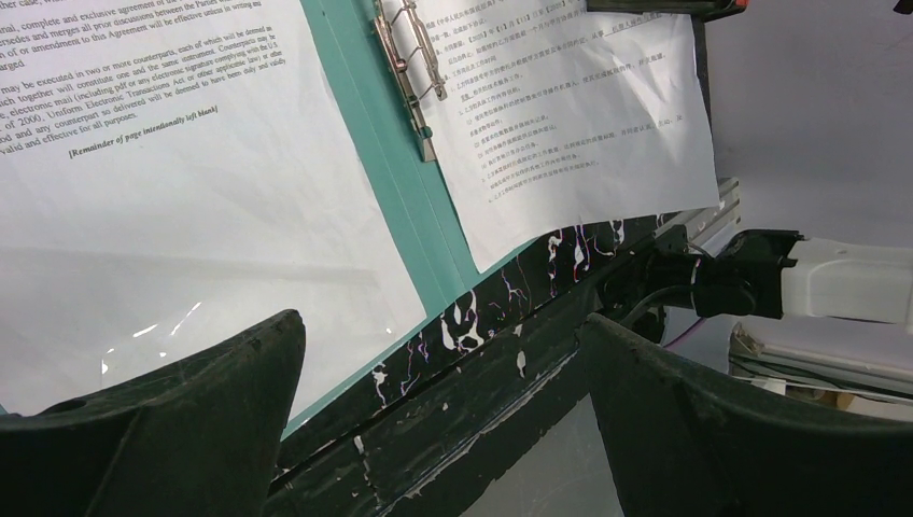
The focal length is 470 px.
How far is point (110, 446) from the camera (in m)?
0.06
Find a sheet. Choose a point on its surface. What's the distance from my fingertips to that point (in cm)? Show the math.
Where the fingertips would meet: at (440, 318), depth: about 14.9 cm
Sheet: at (524, 158), depth: about 39.4 cm
Forward = object depth - fingertip depth = 39.4 - 14.9 = 24.5 cm
Right of the fingertips: about 6.7 cm
Down from the fingertips: about -10.6 cm
Distance = sqrt(forward^2 + right^2 + down^2) = sqrt(24.5^2 + 6.7^2 + (-10.6)^2) = 27.5 cm
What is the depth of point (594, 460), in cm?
51.3
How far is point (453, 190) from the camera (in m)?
0.35
